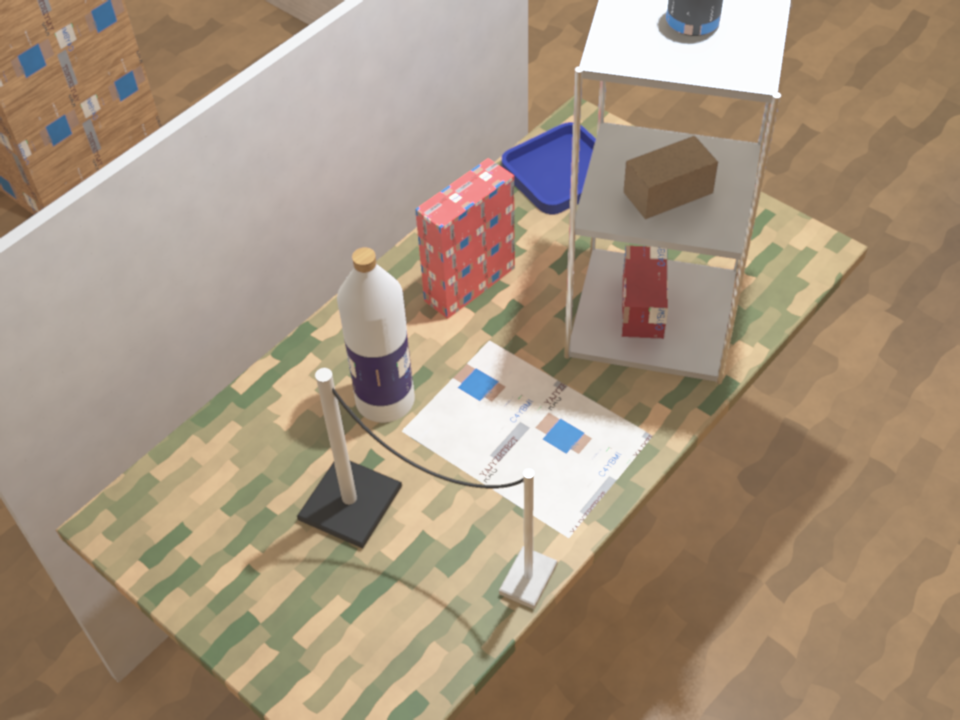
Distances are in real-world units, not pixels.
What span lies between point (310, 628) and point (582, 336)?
60.5 cm

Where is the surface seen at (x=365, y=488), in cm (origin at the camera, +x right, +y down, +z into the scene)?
(-16.0, 17.9, 175.6)

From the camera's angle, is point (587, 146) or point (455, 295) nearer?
point (455, 295)

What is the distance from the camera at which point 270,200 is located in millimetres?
1940

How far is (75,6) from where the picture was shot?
2.752m

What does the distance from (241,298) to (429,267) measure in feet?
1.073

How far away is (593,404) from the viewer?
1.852 metres

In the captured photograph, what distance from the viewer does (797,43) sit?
11.149ft

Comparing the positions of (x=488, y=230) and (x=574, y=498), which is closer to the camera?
(x=574, y=498)

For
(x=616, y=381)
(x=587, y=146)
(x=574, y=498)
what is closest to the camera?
(x=574, y=498)

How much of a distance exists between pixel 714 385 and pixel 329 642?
0.677 meters

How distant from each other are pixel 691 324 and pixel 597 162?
12.46 inches

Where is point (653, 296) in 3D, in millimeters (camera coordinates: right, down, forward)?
(258, -94, 1867)

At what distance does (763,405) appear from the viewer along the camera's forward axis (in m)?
2.665

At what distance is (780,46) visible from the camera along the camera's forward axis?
1.493m

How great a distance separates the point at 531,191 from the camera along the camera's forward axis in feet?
6.871

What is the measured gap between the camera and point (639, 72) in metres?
1.472
